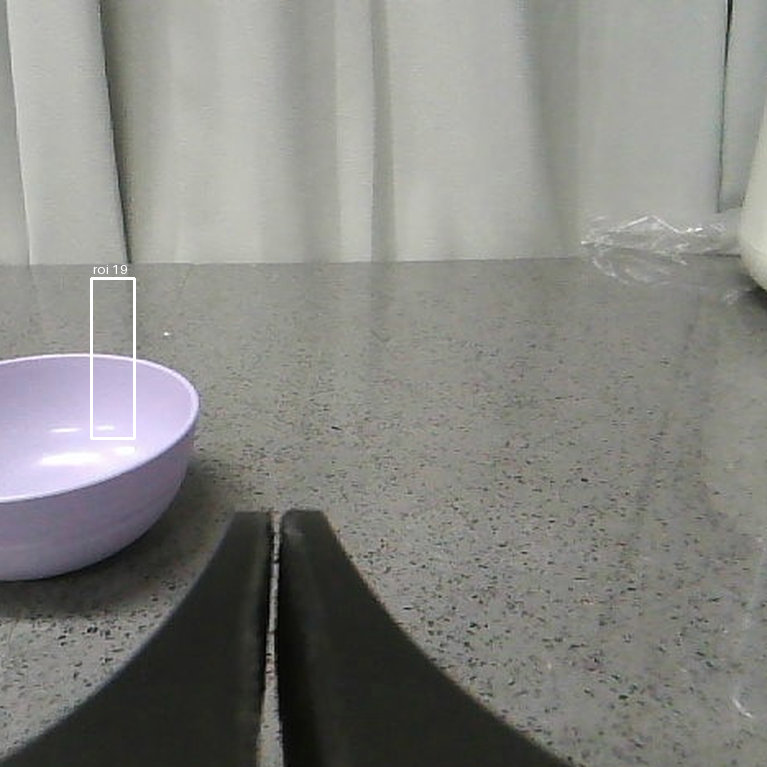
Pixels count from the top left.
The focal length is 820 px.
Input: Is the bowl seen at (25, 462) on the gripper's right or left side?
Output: left
